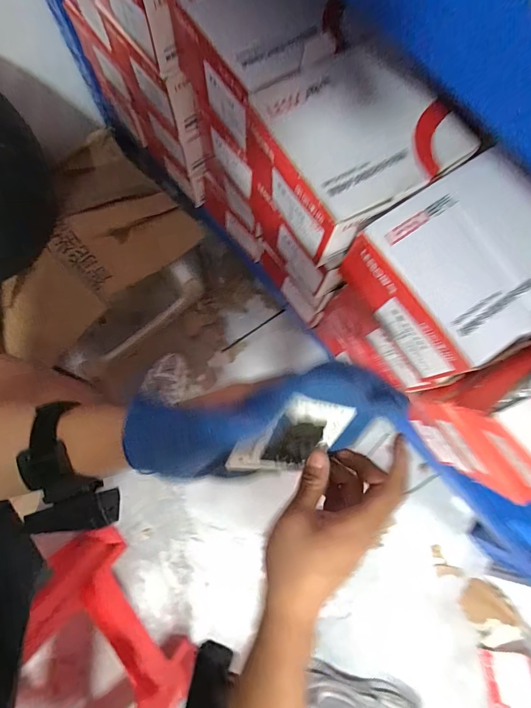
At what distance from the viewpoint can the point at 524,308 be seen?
362 mm

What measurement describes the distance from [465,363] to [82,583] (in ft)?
2.552

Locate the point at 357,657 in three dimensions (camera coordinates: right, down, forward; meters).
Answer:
(0.213, 0.702, 0.849)

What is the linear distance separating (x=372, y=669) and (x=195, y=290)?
0.970 m

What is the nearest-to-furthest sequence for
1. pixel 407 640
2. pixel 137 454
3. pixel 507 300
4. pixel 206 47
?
1. pixel 137 454
2. pixel 507 300
3. pixel 206 47
4. pixel 407 640

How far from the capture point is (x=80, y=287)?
75.7cm

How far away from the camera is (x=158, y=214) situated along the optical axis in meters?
0.835

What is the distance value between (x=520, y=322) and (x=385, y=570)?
2.461 feet

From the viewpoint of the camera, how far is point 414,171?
0.384 metres

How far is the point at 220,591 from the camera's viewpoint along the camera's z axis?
837mm

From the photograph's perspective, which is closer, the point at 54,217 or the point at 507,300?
the point at 507,300

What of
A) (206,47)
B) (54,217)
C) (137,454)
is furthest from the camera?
(54,217)

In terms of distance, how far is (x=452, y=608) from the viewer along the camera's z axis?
865mm

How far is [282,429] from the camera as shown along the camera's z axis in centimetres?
28.8

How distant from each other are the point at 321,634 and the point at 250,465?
0.802 meters

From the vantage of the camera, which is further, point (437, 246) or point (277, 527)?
point (437, 246)

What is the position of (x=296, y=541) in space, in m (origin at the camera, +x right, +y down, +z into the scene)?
(0.023, 0.140, 0.274)

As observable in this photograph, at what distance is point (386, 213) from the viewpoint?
0.377m

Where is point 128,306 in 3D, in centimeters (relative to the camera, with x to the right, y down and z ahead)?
(-32.1, -11.2, 86.1)

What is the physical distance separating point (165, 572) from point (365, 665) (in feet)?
1.666

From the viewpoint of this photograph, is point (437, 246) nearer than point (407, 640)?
Yes

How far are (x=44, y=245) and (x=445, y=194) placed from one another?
2.468 feet

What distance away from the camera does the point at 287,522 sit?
0.284m
